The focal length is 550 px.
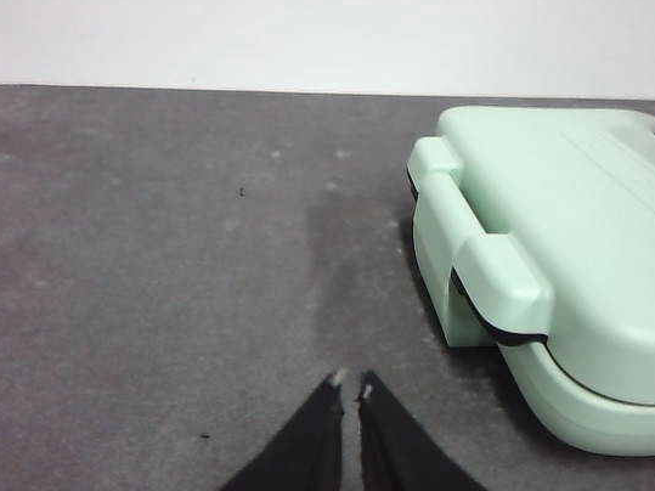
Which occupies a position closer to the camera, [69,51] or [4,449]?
[4,449]

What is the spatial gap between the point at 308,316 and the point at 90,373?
0.117m

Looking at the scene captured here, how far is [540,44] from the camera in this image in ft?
2.271

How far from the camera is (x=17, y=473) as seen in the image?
9.14 inches

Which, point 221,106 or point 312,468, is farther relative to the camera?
point 221,106

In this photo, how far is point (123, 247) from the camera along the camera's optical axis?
0.379 metres

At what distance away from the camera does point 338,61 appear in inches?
26.92

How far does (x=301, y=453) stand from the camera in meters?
0.086

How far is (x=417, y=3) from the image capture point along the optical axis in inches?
25.82

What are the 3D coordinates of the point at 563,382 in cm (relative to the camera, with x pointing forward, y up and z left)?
(21.3, -5.4, -9.3)

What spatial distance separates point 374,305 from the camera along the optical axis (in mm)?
336

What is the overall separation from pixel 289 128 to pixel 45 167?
0.232m

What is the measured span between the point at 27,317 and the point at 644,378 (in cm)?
30.5

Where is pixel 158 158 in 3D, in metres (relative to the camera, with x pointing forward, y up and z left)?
(0.506, 0.078, 0.151)

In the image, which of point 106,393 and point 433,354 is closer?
point 106,393

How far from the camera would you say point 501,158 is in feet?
1.027
